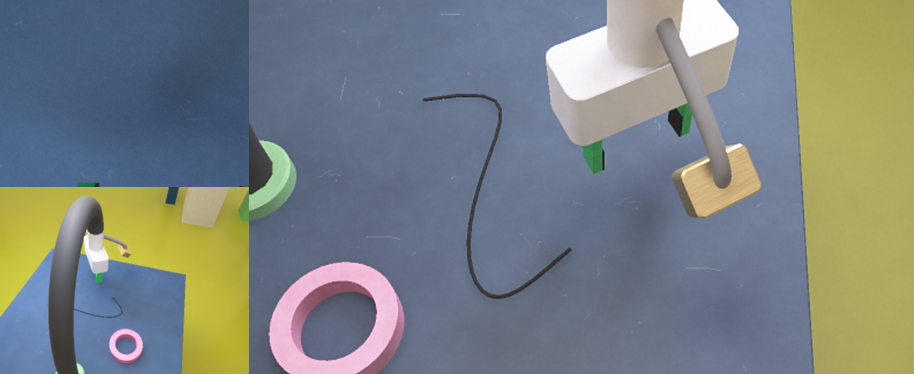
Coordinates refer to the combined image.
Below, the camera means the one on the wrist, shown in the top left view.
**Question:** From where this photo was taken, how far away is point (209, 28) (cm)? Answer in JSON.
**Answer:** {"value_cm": 14.0}

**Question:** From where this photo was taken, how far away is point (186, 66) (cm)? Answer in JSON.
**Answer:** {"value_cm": 15.4}

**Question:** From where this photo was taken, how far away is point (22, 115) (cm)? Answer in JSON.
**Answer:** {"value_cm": 20.5}

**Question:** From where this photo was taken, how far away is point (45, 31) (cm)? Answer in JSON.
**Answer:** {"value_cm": 16.7}

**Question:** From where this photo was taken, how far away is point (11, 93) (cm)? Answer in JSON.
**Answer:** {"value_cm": 19.6}

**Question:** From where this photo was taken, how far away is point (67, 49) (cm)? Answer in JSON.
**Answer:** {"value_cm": 16.9}

